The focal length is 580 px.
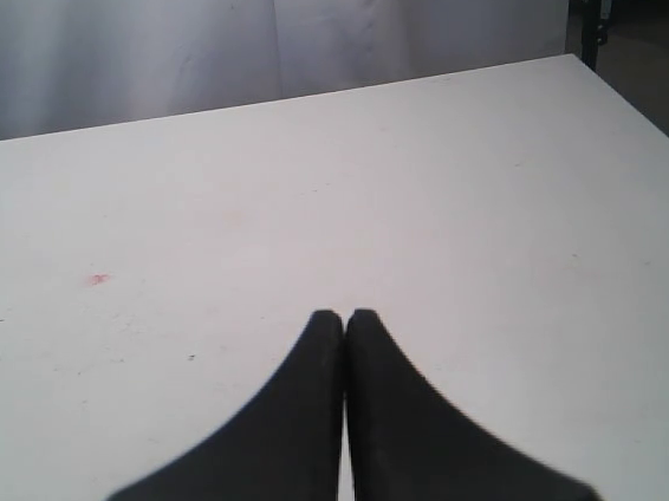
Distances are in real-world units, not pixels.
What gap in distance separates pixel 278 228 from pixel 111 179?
0.694ft

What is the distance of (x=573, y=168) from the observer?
1.600 ft

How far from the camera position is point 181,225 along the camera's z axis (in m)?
0.495

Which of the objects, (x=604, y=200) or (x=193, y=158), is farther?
(x=193, y=158)

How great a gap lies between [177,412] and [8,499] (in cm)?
9.2

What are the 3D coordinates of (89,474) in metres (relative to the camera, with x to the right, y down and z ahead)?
(-0.130, 0.118, 0.317)

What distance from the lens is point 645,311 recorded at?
0.357 metres

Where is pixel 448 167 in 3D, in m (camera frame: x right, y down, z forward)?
(0.102, -0.074, 0.516)

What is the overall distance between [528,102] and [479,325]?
0.326 meters

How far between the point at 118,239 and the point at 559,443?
0.367 metres

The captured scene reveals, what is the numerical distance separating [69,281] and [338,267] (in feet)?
0.684

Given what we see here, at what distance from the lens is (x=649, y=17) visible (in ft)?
8.016

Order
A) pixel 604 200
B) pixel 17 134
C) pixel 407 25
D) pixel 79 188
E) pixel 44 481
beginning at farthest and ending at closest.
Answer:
pixel 17 134, pixel 407 25, pixel 79 188, pixel 604 200, pixel 44 481

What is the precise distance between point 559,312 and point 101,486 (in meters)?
0.278

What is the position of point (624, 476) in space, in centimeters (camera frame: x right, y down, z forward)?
(13.5, 10.5, 28.0)

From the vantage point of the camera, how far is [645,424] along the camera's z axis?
0.982ft

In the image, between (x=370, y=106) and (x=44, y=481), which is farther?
(x=370, y=106)

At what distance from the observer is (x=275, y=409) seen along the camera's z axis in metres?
0.080

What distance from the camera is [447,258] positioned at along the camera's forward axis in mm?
418

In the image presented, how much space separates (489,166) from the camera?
50.8cm

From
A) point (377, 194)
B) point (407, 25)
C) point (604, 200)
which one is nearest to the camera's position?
point (604, 200)

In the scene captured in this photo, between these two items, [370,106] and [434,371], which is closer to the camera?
[434,371]

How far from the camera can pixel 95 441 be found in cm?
33.2
